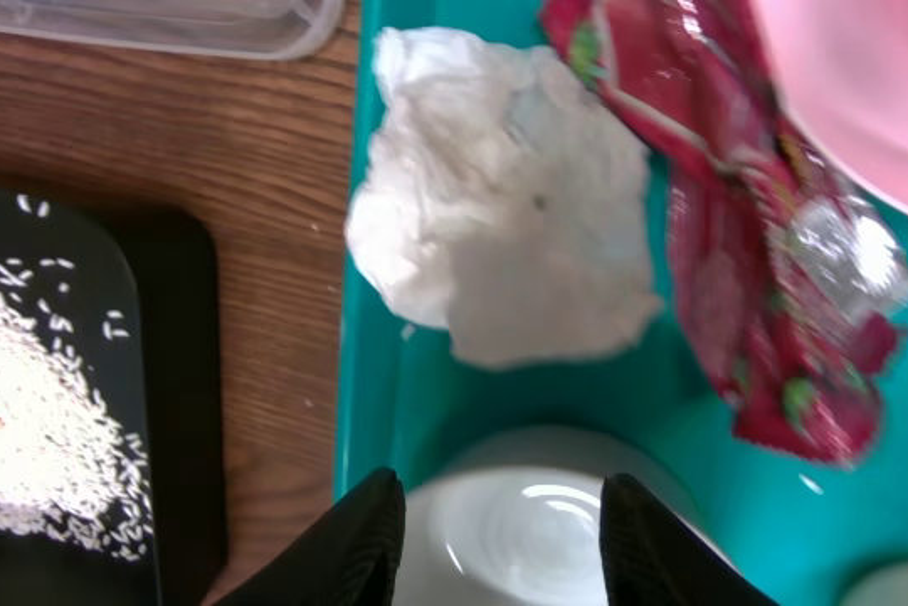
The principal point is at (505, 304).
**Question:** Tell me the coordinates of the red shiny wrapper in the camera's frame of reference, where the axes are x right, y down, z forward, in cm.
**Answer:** [5.9, -0.6, 11.2]

